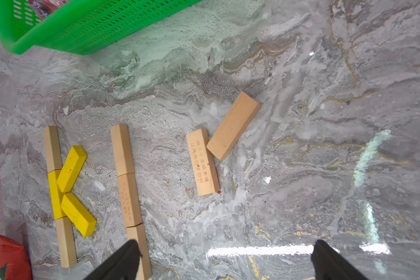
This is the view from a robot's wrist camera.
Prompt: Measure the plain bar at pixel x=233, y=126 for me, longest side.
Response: 3 inches

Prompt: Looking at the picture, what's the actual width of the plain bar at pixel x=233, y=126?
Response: 1 inch

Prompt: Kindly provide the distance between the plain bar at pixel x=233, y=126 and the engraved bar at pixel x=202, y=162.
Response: 2 inches

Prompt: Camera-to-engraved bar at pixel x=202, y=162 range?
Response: 9 inches

